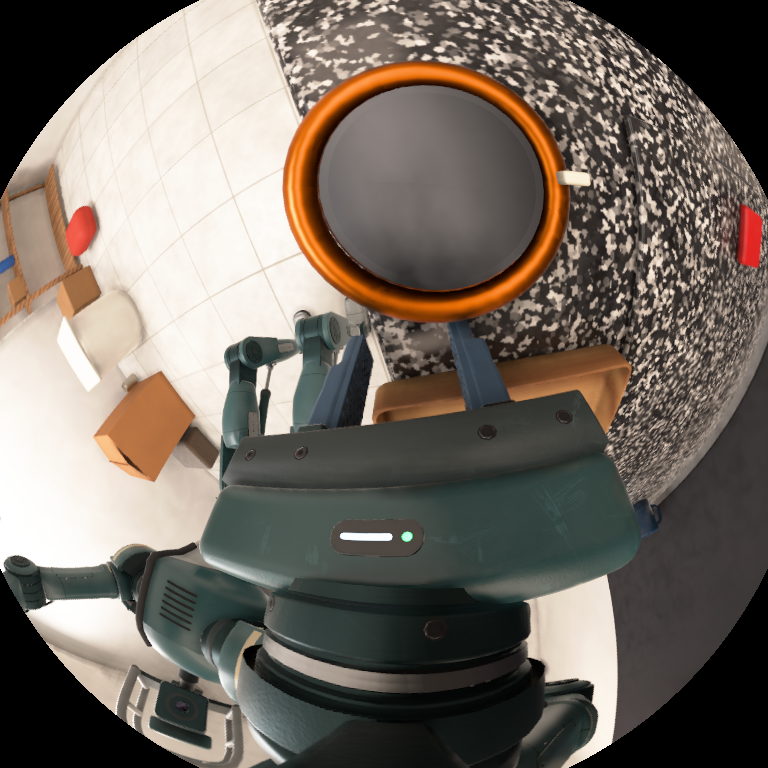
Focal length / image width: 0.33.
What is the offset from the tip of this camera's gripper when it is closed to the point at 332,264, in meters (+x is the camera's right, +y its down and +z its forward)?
(-0.036, -0.025, -0.050)

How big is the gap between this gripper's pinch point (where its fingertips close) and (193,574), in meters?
0.432

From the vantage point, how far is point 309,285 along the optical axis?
1.030 metres

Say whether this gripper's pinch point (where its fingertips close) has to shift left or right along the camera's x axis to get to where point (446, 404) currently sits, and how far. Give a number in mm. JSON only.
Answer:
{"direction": "right", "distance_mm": 29}

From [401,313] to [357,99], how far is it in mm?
99

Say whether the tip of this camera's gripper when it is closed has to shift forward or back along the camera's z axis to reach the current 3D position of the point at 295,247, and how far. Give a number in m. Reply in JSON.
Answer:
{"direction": "forward", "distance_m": 0.772}

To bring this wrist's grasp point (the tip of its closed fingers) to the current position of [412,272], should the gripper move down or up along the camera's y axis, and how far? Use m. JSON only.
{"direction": "up", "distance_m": 0.017}

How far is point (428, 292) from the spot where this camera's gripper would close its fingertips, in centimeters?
4.2

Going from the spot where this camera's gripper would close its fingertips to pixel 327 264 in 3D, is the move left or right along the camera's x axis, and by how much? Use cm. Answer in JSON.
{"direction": "left", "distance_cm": 3.9}

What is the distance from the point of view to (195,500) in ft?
6.733

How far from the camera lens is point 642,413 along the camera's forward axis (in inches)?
6.35

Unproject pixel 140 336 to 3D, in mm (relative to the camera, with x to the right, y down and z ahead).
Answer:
(-1694, -330, 1193)

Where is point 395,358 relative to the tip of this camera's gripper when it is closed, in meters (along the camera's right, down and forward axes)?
(-0.007, 0.011, 0.009)

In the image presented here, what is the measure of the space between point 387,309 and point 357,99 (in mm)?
96

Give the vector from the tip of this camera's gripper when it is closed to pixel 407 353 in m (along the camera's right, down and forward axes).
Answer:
(0.000, 0.008, 0.006)

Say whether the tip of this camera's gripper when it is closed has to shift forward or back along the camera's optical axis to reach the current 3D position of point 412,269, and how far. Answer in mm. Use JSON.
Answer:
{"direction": "back", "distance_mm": 56}

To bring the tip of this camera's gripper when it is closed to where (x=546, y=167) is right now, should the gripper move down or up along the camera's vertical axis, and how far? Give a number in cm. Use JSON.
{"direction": "up", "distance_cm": 6.2}

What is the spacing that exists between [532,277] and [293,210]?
0.107 metres

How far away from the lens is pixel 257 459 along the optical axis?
71 mm

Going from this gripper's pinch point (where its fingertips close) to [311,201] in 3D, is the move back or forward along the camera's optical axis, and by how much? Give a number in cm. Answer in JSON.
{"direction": "back", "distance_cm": 6.5}
